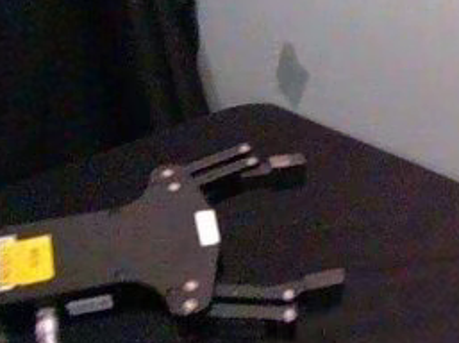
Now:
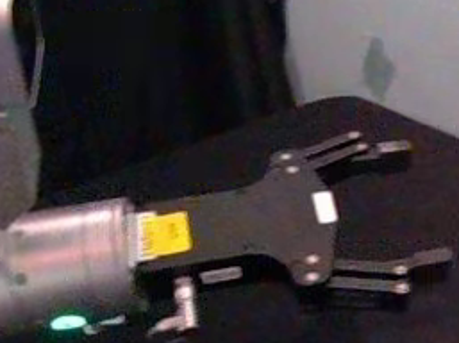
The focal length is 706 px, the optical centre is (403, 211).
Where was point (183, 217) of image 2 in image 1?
[47, 241]
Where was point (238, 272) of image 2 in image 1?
[109, 301]
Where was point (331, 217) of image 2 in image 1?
[213, 238]
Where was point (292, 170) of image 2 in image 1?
[173, 187]
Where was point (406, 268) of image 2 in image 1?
[294, 293]
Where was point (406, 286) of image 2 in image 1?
[293, 313]
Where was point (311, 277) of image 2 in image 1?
[189, 306]
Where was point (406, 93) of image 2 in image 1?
[319, 100]
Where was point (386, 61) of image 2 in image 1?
[299, 67]
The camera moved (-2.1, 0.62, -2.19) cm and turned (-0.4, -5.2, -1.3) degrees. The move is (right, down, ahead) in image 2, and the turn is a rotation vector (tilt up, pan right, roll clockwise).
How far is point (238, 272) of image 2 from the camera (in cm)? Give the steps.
In image 1: (109, 301)
Lens distortion: small
Without the rotation = (109, 301) rotated by (0.4, 5.2, 1.3) degrees = (180, 287)
Parallax in x = 180 - 238 = -58 px
Pixels from centre = 180 - 403 = -223 px
Depth = (focal length * move right - pixels from centre * move ahead) / parallax = (706 * (-2.1) - (-223) * (-2.19)) / (-58) = (-1482.6 - 488.37) / (-58) = -1970.97 / (-58) = 34.0 cm
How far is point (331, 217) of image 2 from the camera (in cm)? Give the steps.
In image 1: (213, 238)
Lens distortion: small
Without the rotation = (213, 238) rotated by (0.4, 5.2, 1.3) degrees = (280, 229)
Parallax in x = 280 - 331 = -51 px
Pixels from centre = 280 - 403 = -123 px
Depth = (focal length * move right - pixels from centre * move ahead) / parallax = (706 * (-2.1) - (-123) * (-2.19)) / (-51) = (-1482.6 - 269.37) / (-51) = -1751.97 / (-51) = 34.4 cm
